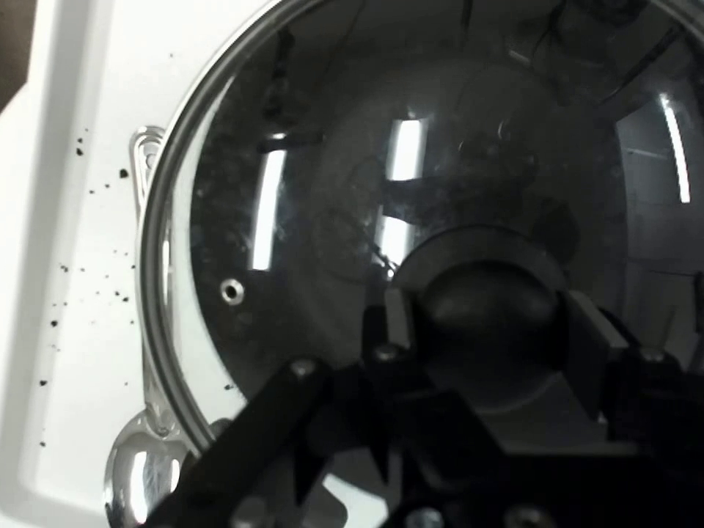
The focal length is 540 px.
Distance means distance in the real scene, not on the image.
**Checking: how far is the point at (39, 198) from the point at (56, 218)?**
1.7 cm

**Where along the depth axis is the point at (39, 198), counting from the camera?
(A) 22.4 cm
(B) 58.0 cm
(C) 93.5 cm
(D) 36.0 cm**
(D)

**Give the 3D distance separating the point at (311, 447) and the point at (566, 305).
(A) 8.8 cm
(B) 14.8 cm**
(A)

**Say whether the point at (566, 305) sits closer to the lens than the point at (350, 247) does.
(A) No
(B) Yes**
(B)

**Estimate the distance between the camera and the point at (442, 41).
(A) 12.3 cm
(B) 20.9 cm**
(B)

**How far away from the viewer does the point at (311, 447) sit?
(A) 41.8 cm
(B) 11.3 cm
(C) 21.7 cm
(D) 5.9 cm**
(B)

**What's the camera depth reading for the point at (584, 214)?
(A) 6.8 cm
(B) 14.3 cm
(C) 20.8 cm
(D) 9.9 cm**
(C)

**What's the z-distance of the point at (56, 218) from the camera?
(A) 8.3 cm
(B) 17.6 cm
(C) 78.7 cm
(D) 37.2 cm**
(D)

